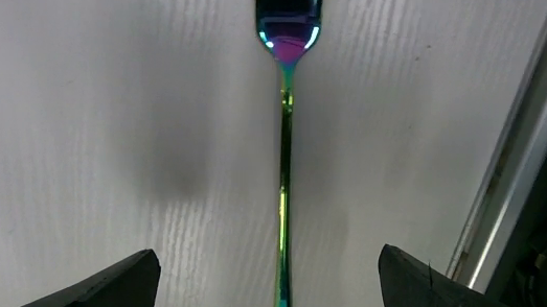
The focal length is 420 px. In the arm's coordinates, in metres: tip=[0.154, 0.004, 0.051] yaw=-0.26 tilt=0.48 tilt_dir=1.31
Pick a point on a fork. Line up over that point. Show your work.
Fork: at (287, 10)
Where the gripper would land: (271, 222)
Error right in the image ≈ 0.008 m
Error up in the image ≈ 0.083 m
Image right, in the arm's axes = (cos(yaw), sin(yaw)) = (cos(-0.26), sin(-0.26)) = (0.966, -0.257)
Image up, in the arm's axes = (-sin(yaw), cos(yaw)) = (0.257, 0.966)
Move = error right · image right + error up · image up = 0.008 · (0.966, -0.257) + 0.083 · (0.257, 0.966) = (0.029, 0.078) m
Goal = tip + move = (0.154, 0.004) + (0.029, 0.078) = (0.183, 0.082) m
Distance to move = √(0.029² + 0.078²) = 0.083 m
Lined up before moving (within 0.02 m)? 0.083 ≥ 0.02, so no
